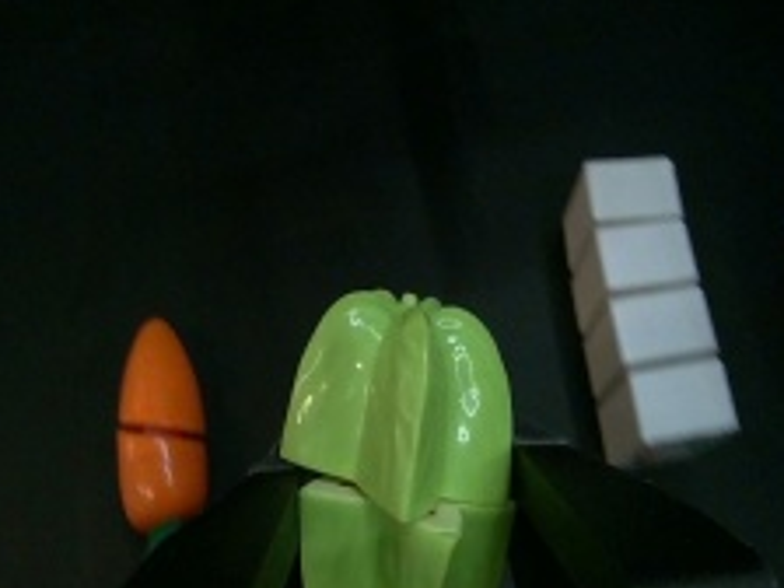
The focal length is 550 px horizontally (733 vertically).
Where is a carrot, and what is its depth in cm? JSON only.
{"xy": [159, 421], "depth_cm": 21.4}
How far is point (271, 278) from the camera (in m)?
0.256
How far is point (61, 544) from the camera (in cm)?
22.5
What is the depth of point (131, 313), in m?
0.253
